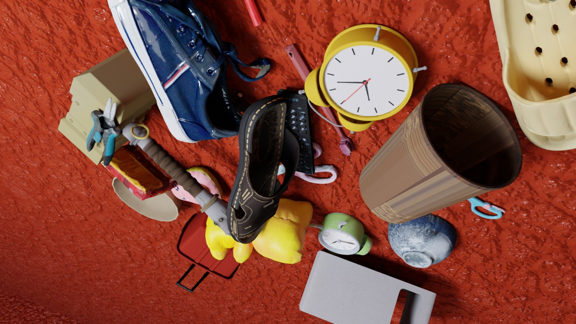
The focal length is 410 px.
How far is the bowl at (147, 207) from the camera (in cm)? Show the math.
Opposite edges: (112, 187), (181, 205)
Physical size across the view ≈ 15.1 cm
Size in the image = √((181 - 112)² + (205 - 187)²) = 71 px
Depth = focal length · physical size / size in the image = 410 · 15.1 / 71 = 87.2 cm
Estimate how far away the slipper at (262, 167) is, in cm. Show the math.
Opposite edges: (273, 95), (251, 241)
Physical size across the view ≈ 21.7 cm
Size in the image = √((273 - 251)² + (241 - 95)²) = 148 px
Depth = focal length · physical size / size in the image = 410 · 21.7 / 148 = 60.1 cm
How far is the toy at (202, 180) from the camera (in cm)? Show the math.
Opposite edges: (170, 190), (222, 190)
Physical size across the view ≈ 10.1 cm
Size in the image = 222 - 170 = 52 px
Depth = focal length · physical size / size in the image = 410 · 10.1 / 52 = 79.6 cm
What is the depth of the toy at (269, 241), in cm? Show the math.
Opposite edges: (205, 230), (306, 231)
Physical size across the view ≈ 18.4 cm
Size in the image = √((306 - 205)² + (231 - 230)²) = 101 px
Depth = focal length · physical size / size in the image = 410 · 18.4 / 101 = 74.7 cm
